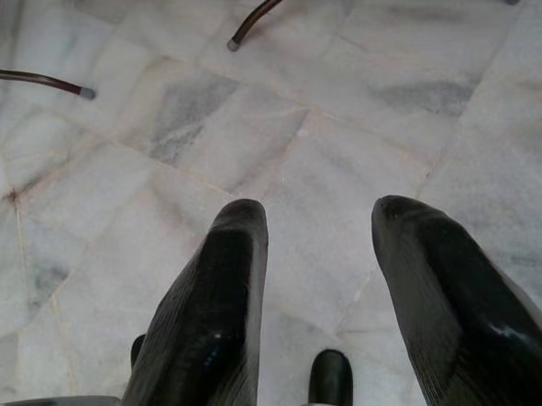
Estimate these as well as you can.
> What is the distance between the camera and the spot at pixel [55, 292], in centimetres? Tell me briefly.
Looking through the camera, the spot at pixel [55, 292] is about 81.2 cm away.
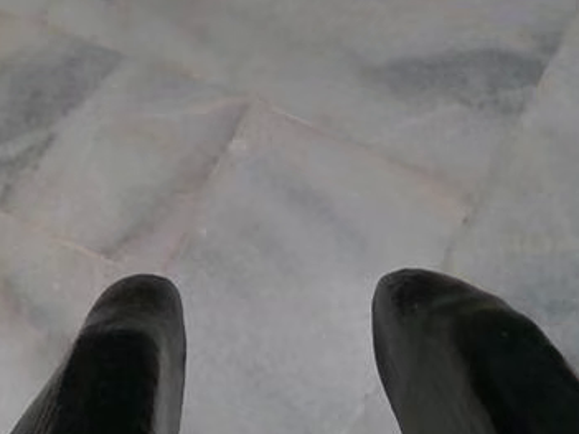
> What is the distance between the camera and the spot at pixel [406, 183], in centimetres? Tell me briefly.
Looking through the camera, the spot at pixel [406, 183] is about 77.2 cm away.
